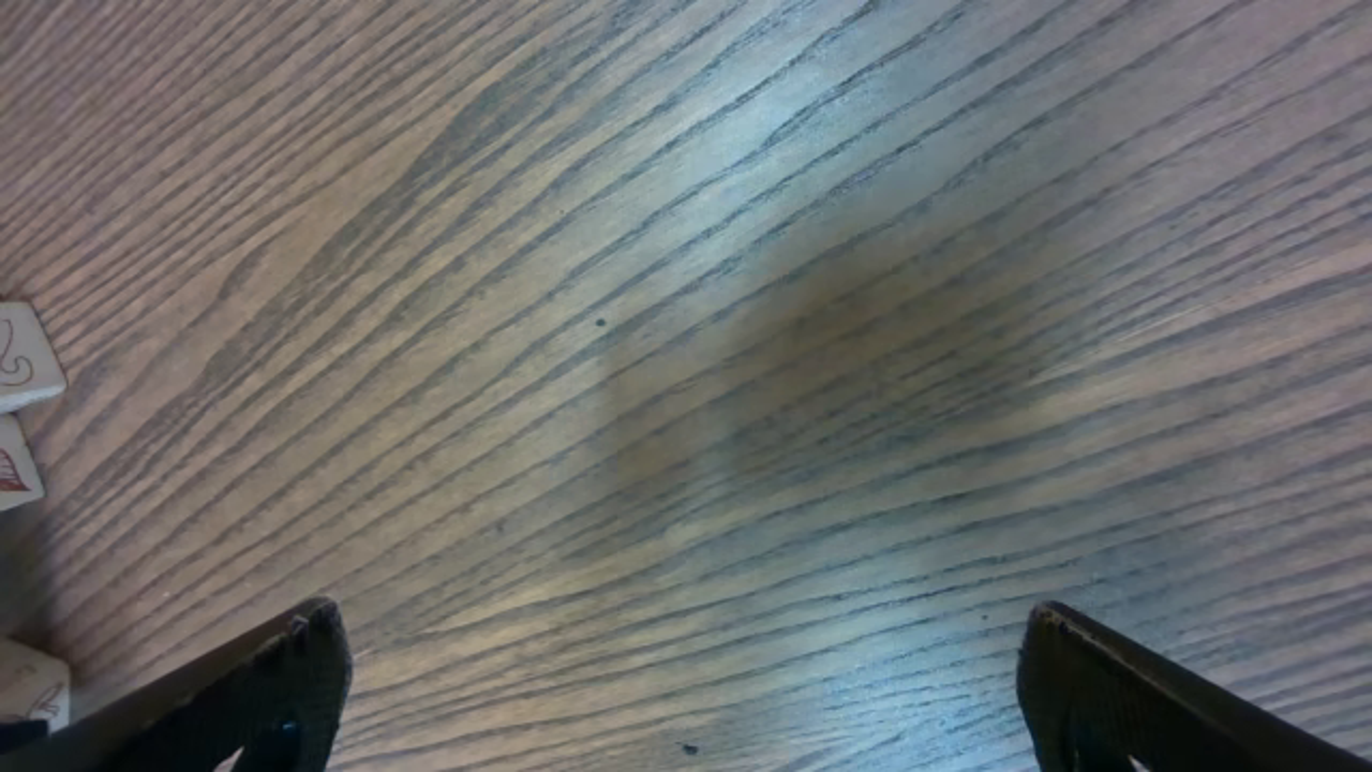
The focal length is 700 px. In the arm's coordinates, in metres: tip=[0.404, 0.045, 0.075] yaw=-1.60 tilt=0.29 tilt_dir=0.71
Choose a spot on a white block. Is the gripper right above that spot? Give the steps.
White block: at (35, 676)
Spot straight below the gripper: (745, 455)
Error right in the image ~ -0.246 m
Error up in the image ~ -0.098 m
Image right, in the arm's axes = (cos(yaw), sin(yaw)) = (cos(-1.60), sin(-1.60)) = (-0.029, -1.000)
Image up, in the arm's axes = (-sin(yaw), cos(yaw)) = (1.000, -0.029)
Move = error right * image right + error up * image up = -0.246 * (-0.029, -1.000) + (-0.098) * (1.000, -0.029) = (-0.091, 0.249) m
Goal = tip + move = (0.404, 0.045) + (-0.091, 0.249) = (0.313, 0.294) m
Distance to move = sqrt((-0.091)**2 + 0.249**2) = 0.265 m
Lined up (within 0.02 m)? 0.265 >= 0.02, so no
